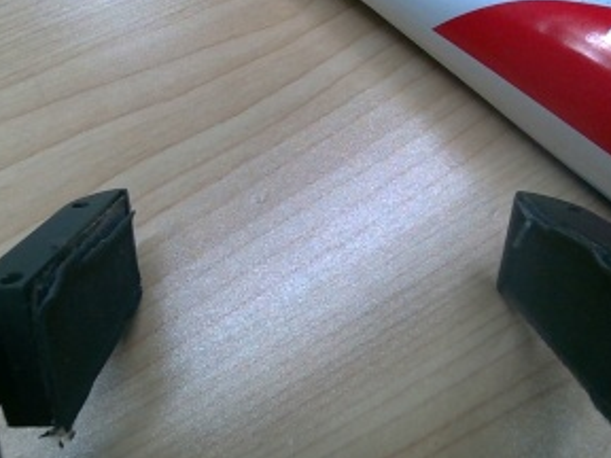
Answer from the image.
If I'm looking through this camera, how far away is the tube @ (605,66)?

Approx. 0.100 metres

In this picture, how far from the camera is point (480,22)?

Approx. 0.111 metres

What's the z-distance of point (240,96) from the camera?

Approx. 0.125 metres

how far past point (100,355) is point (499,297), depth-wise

Approx. 0.029 metres

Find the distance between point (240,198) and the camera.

Approx. 0.113 metres

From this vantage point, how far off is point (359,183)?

Approx. 0.116 metres

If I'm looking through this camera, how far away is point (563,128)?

Approx. 0.108 metres

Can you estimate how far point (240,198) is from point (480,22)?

Approx. 0.072 metres

